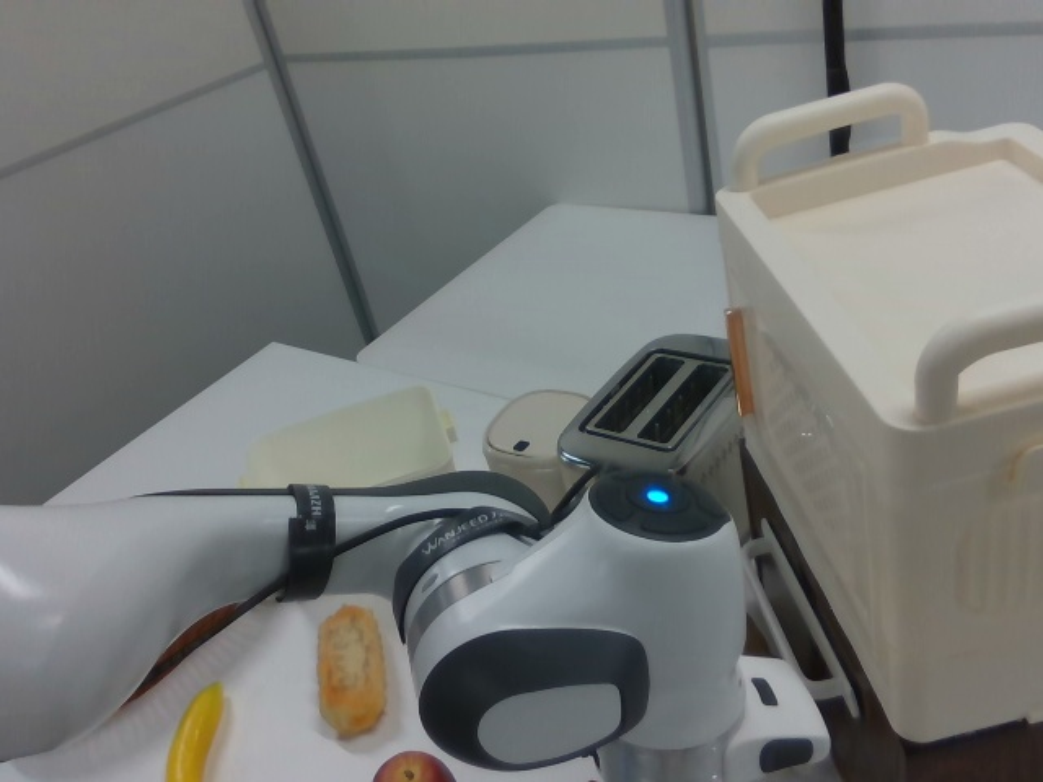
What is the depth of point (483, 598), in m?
0.48
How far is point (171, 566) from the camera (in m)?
0.47
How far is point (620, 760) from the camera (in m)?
0.53
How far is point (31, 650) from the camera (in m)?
0.40
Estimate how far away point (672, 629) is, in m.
0.48
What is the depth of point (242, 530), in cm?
51.7
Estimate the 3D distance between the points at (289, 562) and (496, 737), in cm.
15.2
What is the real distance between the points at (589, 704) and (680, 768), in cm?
8.9
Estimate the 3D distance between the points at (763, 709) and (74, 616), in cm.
35.9
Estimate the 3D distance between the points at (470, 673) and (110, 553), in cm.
17.0
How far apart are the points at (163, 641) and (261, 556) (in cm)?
7.3
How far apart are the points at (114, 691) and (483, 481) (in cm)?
22.6
